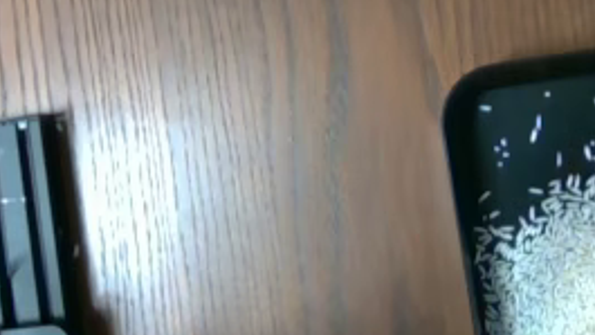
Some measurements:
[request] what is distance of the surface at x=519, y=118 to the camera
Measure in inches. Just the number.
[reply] 14.1
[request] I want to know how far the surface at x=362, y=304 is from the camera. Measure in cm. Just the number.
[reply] 37.6
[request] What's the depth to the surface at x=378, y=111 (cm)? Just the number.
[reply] 36.7
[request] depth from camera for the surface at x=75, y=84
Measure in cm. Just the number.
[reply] 38.4
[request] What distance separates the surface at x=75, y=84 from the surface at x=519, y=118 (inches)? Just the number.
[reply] 9.0
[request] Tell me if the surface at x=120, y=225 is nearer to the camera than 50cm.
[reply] Yes.
